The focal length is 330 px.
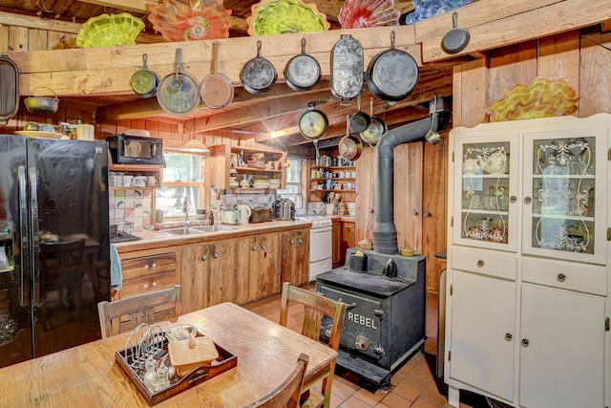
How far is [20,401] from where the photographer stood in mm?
1067

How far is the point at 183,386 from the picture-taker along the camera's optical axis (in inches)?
45.1

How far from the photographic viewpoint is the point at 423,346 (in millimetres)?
2916

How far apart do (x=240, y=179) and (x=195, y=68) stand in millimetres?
2707

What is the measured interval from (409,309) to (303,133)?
171cm

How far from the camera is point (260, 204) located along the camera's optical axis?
201 inches

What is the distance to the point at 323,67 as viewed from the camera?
6.88 feet

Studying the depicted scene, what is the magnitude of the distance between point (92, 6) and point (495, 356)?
3848mm

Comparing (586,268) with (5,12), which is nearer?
(586,268)

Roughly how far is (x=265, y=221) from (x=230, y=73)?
8.87 feet

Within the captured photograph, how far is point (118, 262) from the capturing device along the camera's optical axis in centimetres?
273

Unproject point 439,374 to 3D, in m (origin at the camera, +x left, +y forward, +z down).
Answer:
(-1.01, 2.50, 1.27)

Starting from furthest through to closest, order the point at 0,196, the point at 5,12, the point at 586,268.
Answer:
the point at 5,12, the point at 0,196, the point at 586,268

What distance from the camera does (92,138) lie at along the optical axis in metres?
2.79

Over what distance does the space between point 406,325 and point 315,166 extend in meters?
3.98

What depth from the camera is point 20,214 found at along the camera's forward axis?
223 centimetres

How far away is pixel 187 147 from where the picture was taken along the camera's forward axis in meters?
3.82

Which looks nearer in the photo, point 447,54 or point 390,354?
point 447,54

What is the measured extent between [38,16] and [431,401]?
13.9 feet

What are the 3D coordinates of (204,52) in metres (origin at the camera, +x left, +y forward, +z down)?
(0.67, 2.22, -1.01)

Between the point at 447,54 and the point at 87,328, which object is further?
the point at 87,328

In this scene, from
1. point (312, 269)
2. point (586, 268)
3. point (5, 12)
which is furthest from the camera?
point (312, 269)

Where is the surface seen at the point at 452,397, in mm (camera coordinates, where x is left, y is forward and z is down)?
(-960, 2182, 1264)
